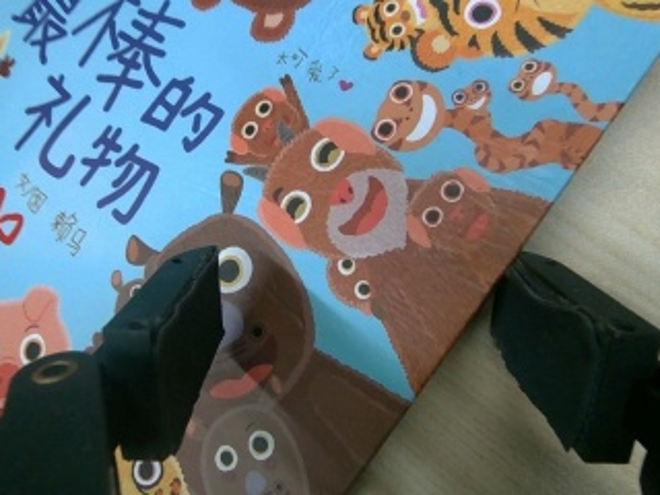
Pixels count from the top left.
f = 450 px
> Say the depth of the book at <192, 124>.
11.0 cm
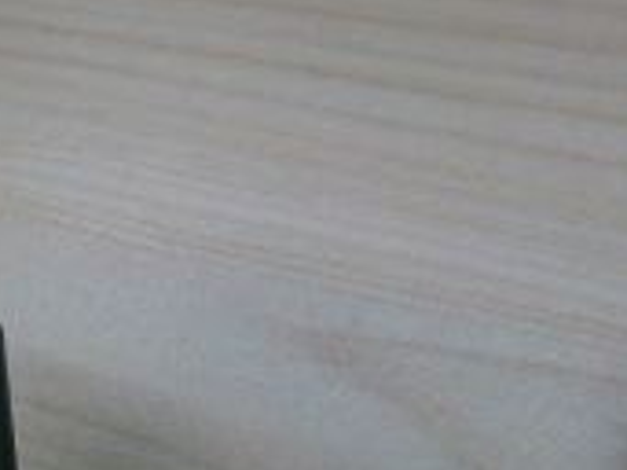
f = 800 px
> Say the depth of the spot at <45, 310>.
11.8 cm
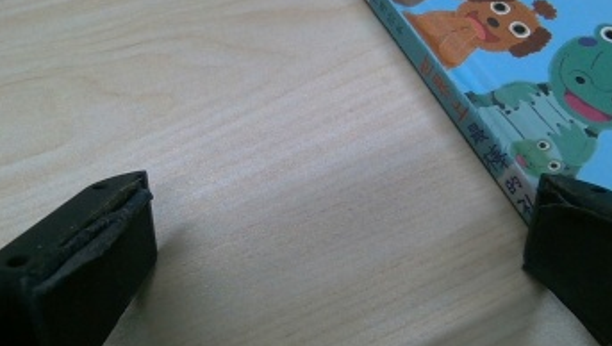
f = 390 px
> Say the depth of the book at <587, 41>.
12.3 cm
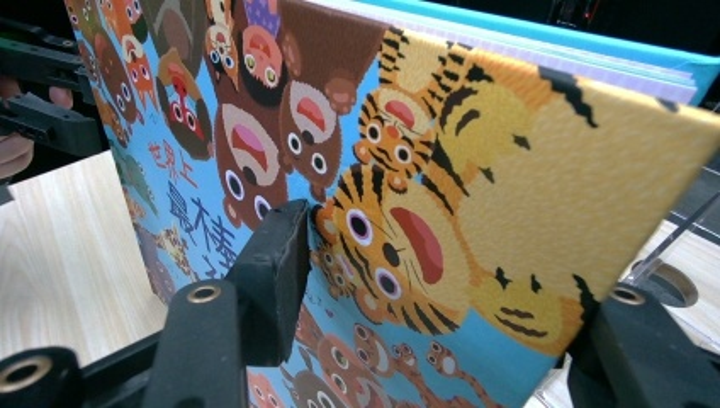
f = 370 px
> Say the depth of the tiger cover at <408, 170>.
7.1 cm
